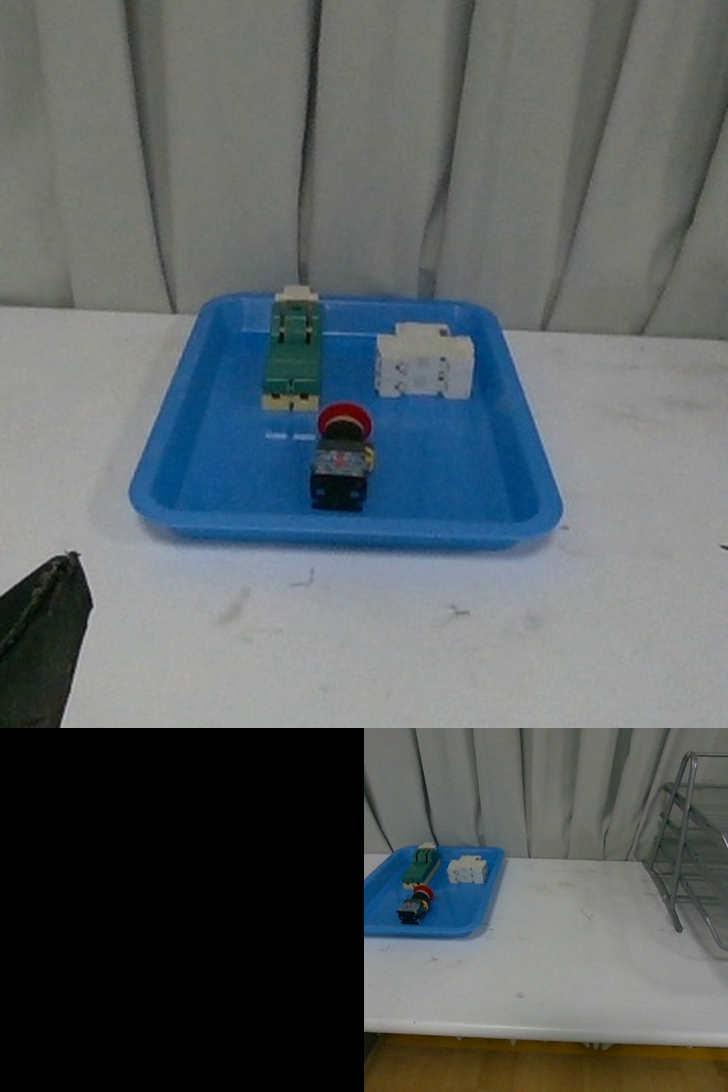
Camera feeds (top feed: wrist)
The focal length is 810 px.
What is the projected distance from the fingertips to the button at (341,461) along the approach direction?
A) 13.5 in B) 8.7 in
A

